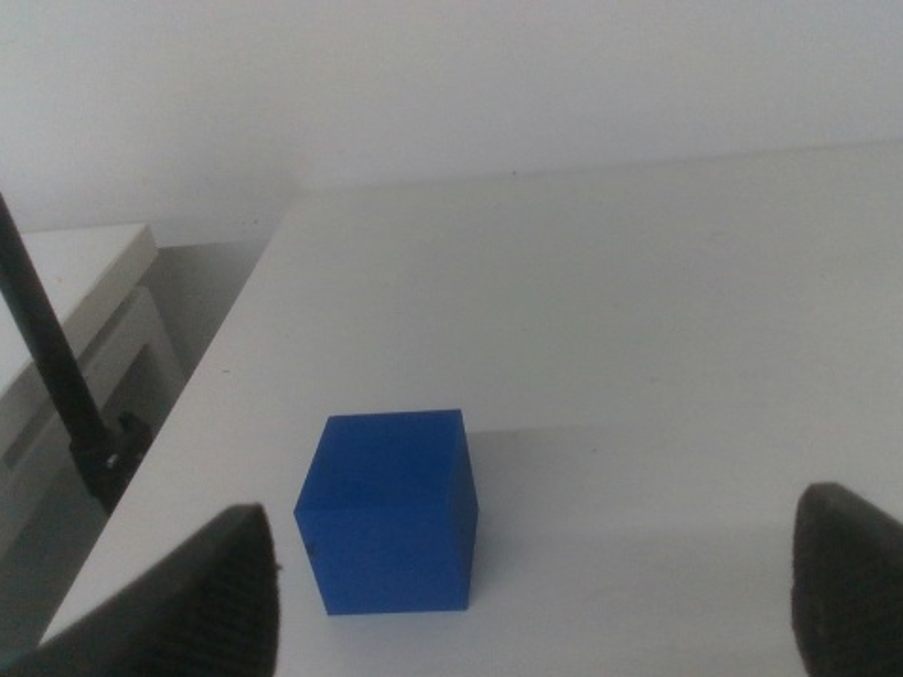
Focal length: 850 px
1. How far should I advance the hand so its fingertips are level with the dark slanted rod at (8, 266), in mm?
281
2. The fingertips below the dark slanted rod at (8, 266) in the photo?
yes
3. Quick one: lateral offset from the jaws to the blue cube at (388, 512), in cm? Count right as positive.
-4.2
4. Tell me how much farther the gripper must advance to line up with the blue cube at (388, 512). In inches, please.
4.6
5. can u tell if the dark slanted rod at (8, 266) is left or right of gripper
left
